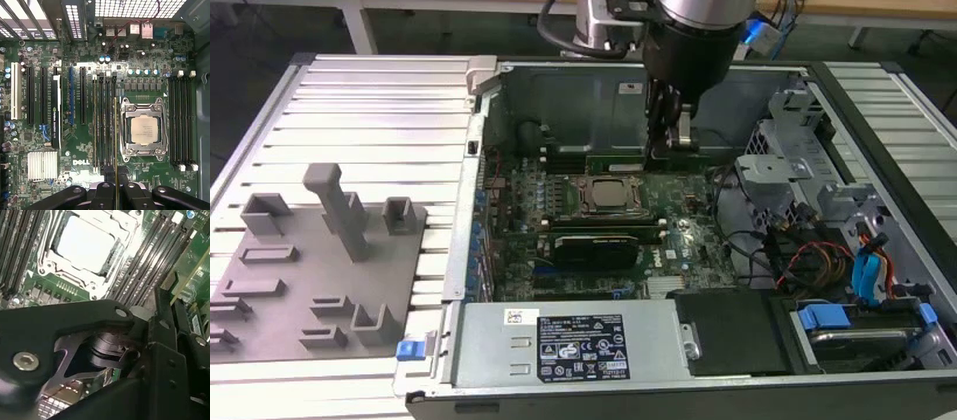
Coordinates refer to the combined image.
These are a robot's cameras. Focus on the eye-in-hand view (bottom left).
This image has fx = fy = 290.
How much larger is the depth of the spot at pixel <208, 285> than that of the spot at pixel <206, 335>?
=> 1.8 inches
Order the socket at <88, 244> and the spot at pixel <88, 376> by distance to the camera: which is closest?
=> the spot at pixel <88, 376>
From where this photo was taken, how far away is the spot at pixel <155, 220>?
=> 9.5 inches
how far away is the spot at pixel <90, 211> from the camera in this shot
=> 9.7 inches
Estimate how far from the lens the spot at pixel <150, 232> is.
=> 9.8 inches
